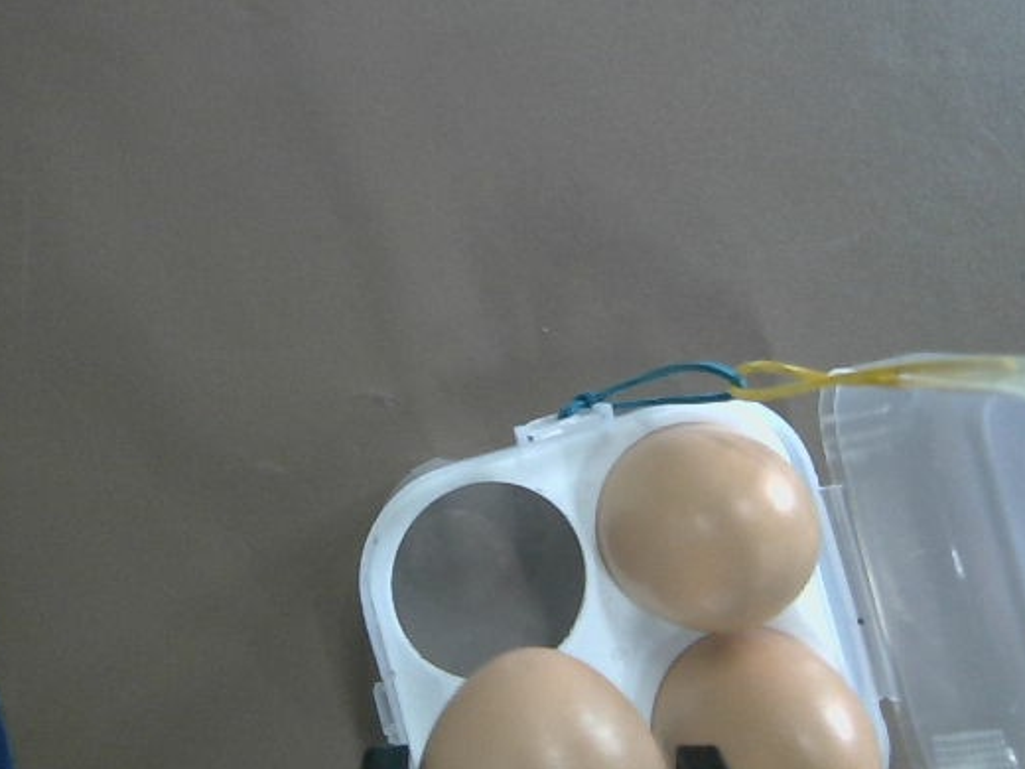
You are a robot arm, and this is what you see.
<question>Would you mind estimating how wide the egg located at <708, 529> is? Answer in a sentence.</question>
<answer>I'd put it at 4.5 centimeters.</answer>
<question>From the camera, how far is the egg located at <708, 529>? Tell me briefly.</question>
<answer>About 18.7 centimeters.</answer>
